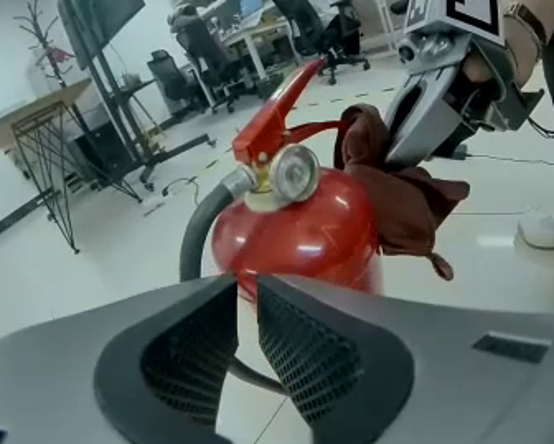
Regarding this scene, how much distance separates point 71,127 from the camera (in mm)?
1844

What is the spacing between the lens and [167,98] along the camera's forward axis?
125.82 inches

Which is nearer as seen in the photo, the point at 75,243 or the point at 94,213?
the point at 75,243

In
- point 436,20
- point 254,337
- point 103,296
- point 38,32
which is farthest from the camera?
point 38,32

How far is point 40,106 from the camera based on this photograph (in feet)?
2.520

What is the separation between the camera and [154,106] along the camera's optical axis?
3066mm

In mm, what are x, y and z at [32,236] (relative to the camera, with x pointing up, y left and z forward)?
(-271, 1891, 1482)

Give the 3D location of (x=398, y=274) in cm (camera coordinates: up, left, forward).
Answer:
(-12.4, -26.2, 54.5)

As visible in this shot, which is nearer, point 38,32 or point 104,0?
point 104,0

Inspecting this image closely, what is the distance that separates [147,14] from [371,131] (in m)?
4.380

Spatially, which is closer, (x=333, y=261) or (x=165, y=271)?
(x=333, y=261)

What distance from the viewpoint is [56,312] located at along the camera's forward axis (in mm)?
752

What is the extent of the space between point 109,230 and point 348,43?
8.716ft

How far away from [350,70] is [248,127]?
249.5 centimetres

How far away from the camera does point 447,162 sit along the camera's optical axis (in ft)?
2.372

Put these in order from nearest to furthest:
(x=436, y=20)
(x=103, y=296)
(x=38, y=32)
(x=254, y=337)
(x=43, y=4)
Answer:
(x=436, y=20) → (x=254, y=337) → (x=103, y=296) → (x=38, y=32) → (x=43, y=4)

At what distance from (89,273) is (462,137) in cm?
122.6

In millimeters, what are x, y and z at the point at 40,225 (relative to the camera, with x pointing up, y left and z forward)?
(-182, 1995, 1640)

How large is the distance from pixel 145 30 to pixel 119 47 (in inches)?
22.46

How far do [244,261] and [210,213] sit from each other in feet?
0.131

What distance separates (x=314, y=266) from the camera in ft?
0.501

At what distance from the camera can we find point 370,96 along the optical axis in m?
1.382

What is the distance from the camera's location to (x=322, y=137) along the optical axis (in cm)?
117.8
